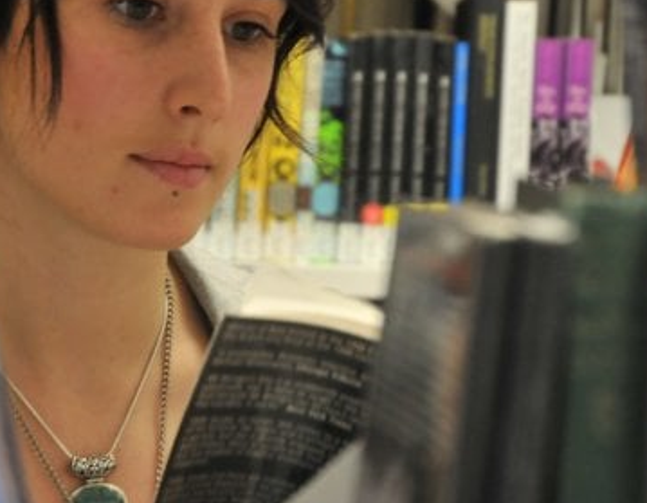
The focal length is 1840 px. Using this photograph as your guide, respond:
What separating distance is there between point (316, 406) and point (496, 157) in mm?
1955

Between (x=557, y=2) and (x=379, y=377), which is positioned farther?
(x=557, y=2)

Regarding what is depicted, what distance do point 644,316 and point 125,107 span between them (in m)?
0.99

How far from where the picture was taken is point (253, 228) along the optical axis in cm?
260

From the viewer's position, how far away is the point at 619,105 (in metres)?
2.79

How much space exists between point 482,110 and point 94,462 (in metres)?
1.24

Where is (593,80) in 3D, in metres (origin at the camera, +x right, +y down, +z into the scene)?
(0.41, -0.26, 2.77)

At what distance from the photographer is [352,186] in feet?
8.60

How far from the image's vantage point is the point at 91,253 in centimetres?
156

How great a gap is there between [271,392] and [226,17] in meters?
0.82

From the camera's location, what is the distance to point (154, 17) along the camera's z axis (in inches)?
58.1

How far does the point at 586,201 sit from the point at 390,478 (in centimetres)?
11

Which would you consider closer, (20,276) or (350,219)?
(20,276)

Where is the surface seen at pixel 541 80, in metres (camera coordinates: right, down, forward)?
(0.32, -0.25, 2.68)

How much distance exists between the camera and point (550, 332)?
19.7 inches

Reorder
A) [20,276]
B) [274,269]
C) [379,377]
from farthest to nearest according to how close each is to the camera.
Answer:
[20,276] > [274,269] > [379,377]

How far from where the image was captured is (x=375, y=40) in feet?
8.72

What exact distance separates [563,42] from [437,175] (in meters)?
0.27

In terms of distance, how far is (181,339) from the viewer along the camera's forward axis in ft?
5.58

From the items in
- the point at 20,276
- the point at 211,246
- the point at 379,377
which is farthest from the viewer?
the point at 211,246

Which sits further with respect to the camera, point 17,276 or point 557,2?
point 557,2

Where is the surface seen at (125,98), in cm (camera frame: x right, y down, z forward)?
(-16, -12, 145)

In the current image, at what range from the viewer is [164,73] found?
4.76 ft
